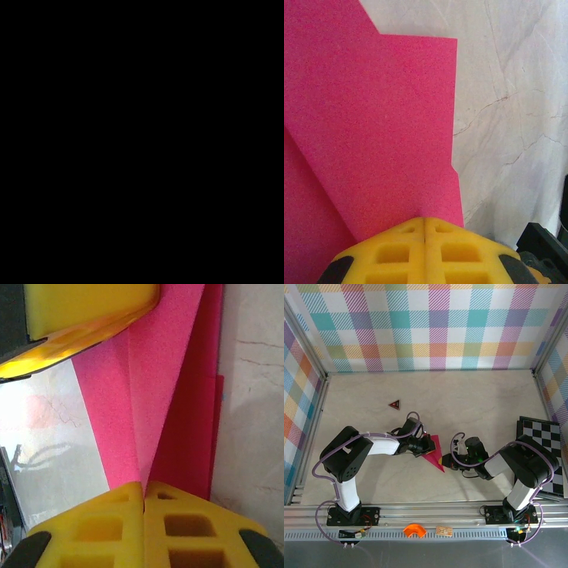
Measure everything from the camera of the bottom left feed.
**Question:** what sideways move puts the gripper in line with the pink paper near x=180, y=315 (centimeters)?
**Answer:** right by 1.0

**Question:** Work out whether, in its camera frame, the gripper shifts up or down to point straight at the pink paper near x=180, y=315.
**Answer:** up

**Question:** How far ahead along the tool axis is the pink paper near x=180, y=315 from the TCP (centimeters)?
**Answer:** 1.7

